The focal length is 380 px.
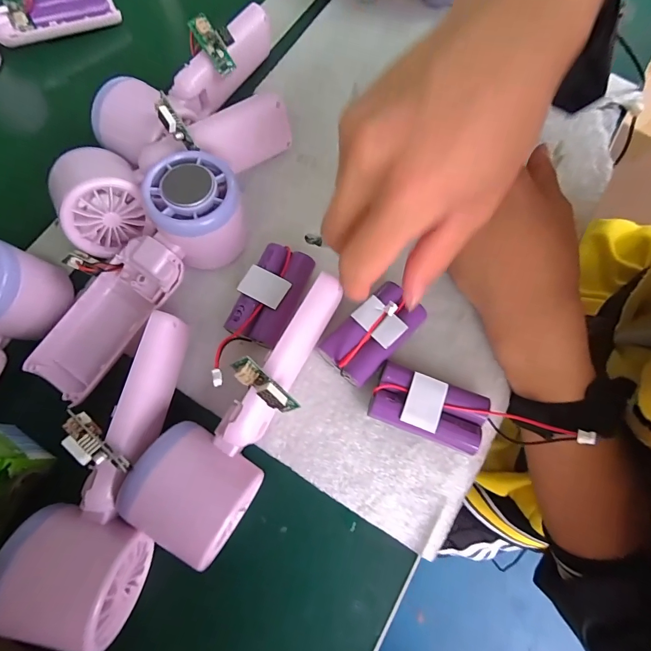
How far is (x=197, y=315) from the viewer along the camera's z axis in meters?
0.254

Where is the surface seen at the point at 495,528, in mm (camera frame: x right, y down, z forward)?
(178, 212, 399)

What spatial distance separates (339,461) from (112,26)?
441 mm

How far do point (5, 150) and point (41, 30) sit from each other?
0.126 meters

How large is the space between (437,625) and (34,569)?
91.4cm

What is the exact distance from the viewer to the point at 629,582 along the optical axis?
226 millimetres

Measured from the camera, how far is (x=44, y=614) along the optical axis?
0.177m

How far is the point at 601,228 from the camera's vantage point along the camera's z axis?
422 mm

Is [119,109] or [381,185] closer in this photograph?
[381,185]

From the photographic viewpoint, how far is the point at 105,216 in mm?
239

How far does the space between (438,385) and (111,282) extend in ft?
0.701

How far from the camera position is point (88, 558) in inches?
7.56

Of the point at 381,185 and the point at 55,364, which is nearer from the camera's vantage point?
the point at 381,185

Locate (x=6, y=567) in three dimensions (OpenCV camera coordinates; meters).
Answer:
(-0.151, 0.114, 0.180)

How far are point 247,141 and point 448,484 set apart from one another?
26.6 cm

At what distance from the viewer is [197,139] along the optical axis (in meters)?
0.259

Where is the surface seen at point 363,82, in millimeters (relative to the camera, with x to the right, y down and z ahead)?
(32, -205, 322)

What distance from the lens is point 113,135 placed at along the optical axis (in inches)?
10.51

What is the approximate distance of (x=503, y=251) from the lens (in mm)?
219

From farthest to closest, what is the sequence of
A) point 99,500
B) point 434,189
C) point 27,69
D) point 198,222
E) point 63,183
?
point 27,69
point 63,183
point 198,222
point 99,500
point 434,189

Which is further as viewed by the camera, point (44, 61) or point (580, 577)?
point (44, 61)

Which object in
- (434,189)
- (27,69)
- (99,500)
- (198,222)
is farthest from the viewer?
(27,69)

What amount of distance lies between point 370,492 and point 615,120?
1.154 feet
